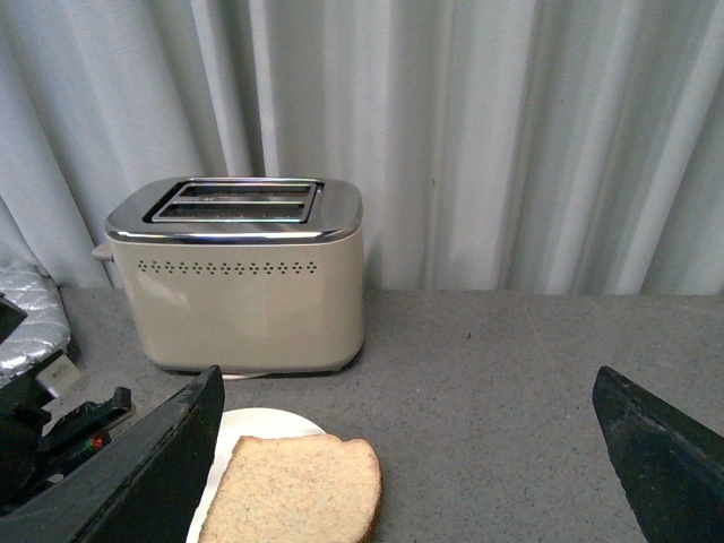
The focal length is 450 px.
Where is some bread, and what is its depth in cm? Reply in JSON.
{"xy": [296, 489], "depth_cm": 36.1}
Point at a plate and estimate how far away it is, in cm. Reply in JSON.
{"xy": [240, 427], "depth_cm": 43.5}
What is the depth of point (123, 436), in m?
0.075
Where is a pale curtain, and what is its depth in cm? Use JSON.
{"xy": [475, 136], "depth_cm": 57.0}
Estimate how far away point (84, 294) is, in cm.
66.0
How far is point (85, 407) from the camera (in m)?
0.301
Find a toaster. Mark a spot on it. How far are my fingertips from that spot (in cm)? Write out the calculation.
Where the fingertips would meet: pixel (398, 378), depth ≈ 10.0 cm
Toaster: pixel (243, 289), depth ≈ 43.3 cm
Forward = object depth − fingertip depth = 43.3 − 10.0 = 33.3 cm
Right of the fingertips ≈ -12.2 cm
Down from the fingertips ≈ -1.1 cm
Distance = √(forward² + right² + down²) = √(33.3² + (-12.2)² + (-1.1)²) = 35.5 cm
